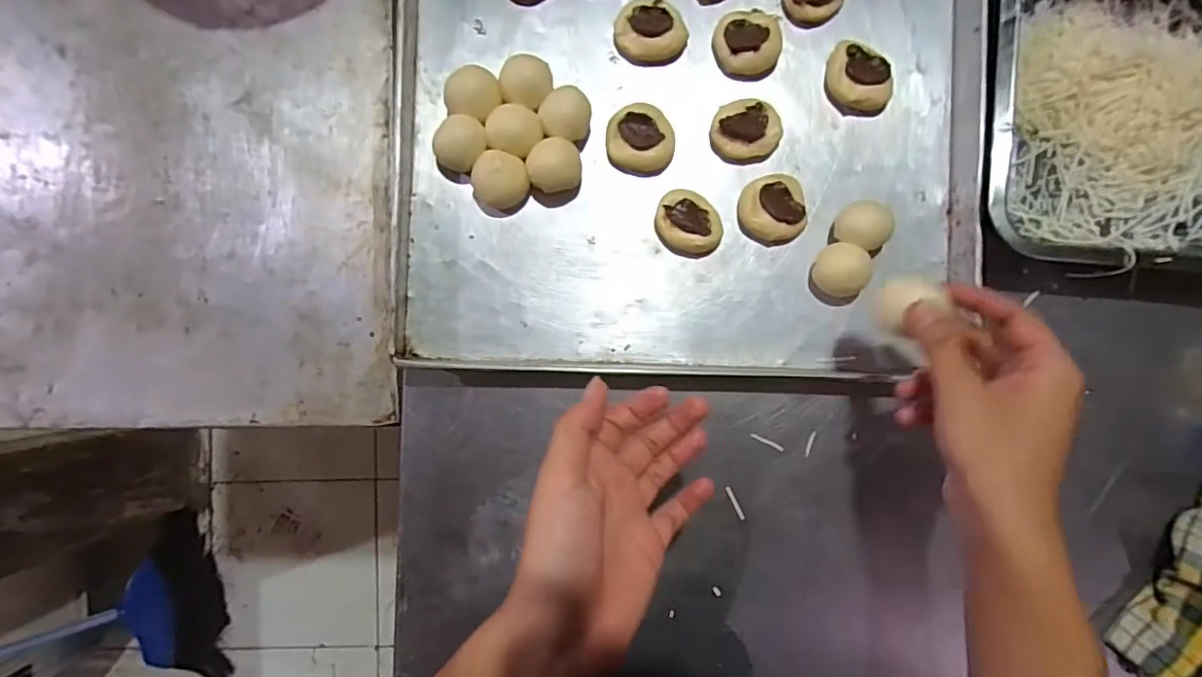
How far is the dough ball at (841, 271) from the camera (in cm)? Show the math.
Endpoints: (810, 271), (873, 271)
True span ≈ 5.0 cm
Apparent span = 873 − 810 = 63 px
Focal length ≈ 540 px
Distance from the camera = focal length × true span / apparent span = 540 × 5.0 / 63 = 42.9 cm
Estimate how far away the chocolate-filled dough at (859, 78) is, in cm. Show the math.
Endpoints: (856, 42), (856, 116)
True span ≈ 6.0 cm
Apparent span = 116 − 42 = 74 px
Distance from the camera = focal length × true span / apparent span = 540 × 6.0 / 74 = 43.8 cm
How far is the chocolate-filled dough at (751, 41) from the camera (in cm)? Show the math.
Endpoints: (711, 45), (782, 45)
True span ≈ 5.8 cm
Apparent span = 782 − 711 = 71 px
Distance from the camera = focal length × true span / apparent span = 540 × 5.8 / 71 = 44.1 cm
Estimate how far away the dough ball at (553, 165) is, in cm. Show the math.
Endpoints: (553, 136), (553, 194)
True span ≈ 4.6 cm
Apparent span = 194 − 136 = 58 px
Distance from the camera = focal length × true span / apparent span = 540 × 4.6 / 58 = 42.8 cm
